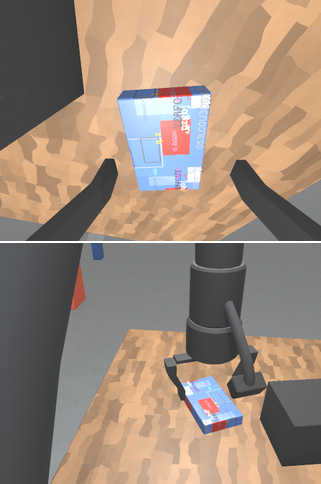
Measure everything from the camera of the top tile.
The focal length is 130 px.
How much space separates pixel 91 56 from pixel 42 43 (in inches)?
1.46

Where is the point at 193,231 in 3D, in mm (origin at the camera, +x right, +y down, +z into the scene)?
(65, 213, 258)

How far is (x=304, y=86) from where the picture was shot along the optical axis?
0.372 ft

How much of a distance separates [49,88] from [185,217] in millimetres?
263

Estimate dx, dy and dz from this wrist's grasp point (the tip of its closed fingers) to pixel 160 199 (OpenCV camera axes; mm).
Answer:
(-11, 85, 101)

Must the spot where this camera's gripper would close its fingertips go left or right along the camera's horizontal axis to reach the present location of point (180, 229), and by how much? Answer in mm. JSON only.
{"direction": "right", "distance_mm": 28}

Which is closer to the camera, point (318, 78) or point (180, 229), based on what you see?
point (318, 78)

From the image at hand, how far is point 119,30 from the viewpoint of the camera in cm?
9.5

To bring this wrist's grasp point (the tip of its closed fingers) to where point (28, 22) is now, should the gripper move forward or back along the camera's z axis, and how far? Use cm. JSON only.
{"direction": "back", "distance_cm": 4.3}

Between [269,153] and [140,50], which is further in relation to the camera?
[269,153]

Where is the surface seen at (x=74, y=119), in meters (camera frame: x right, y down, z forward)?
(-0.085, 0.000, 0.133)

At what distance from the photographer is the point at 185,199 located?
8.00 inches

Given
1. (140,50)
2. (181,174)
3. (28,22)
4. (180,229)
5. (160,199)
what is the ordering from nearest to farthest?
(28,22) < (140,50) < (181,174) < (160,199) < (180,229)

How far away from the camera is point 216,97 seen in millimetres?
119

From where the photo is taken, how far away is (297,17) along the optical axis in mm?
90

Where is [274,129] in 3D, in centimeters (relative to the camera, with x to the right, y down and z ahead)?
(11.6, 0.9, 13.6)

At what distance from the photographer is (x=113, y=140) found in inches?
5.72

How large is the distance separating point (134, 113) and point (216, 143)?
0.097 metres

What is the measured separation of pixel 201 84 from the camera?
113 mm

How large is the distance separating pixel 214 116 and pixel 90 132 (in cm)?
12.7

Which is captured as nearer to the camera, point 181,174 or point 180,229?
point 181,174

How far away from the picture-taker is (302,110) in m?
0.124

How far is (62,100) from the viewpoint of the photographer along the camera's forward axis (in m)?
0.091

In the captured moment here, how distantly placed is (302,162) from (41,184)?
338 mm

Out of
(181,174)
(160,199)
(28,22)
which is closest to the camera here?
(28,22)

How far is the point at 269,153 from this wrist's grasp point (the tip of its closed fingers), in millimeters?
124

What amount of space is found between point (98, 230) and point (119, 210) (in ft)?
0.307
